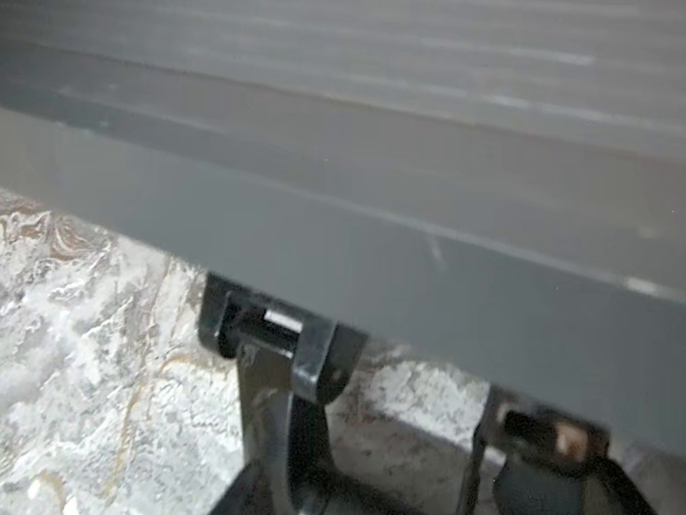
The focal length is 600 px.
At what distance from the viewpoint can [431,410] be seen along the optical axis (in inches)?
6.23

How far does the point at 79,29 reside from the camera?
0.303 ft

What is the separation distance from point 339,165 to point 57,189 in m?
0.06

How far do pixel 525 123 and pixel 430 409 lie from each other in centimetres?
11.3

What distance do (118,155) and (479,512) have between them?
9.4 centimetres

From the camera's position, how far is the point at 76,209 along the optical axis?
9.8 cm

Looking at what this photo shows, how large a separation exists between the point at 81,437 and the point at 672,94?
0.21 m

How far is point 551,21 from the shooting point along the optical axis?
5.6cm

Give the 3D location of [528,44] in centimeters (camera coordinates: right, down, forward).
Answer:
(1.9, -2.0, 5.7)

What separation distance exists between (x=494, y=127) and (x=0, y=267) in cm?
24.7

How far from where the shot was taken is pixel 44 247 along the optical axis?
247 mm

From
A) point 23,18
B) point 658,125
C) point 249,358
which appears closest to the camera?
point 658,125

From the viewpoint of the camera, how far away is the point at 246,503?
86 mm

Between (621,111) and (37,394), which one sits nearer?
(621,111)

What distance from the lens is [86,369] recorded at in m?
0.22

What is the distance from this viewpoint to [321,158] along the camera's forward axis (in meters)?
0.07

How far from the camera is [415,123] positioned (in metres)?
0.06

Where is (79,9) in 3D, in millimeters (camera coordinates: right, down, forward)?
(-39, -36, 93)

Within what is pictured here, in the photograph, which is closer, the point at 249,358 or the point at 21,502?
the point at 249,358

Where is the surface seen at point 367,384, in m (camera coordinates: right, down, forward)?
(0.008, 0.030, 0.168)

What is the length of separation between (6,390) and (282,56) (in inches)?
8.22

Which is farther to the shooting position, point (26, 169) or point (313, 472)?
point (313, 472)

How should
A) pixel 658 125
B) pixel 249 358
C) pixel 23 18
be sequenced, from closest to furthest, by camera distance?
pixel 658 125
pixel 23 18
pixel 249 358
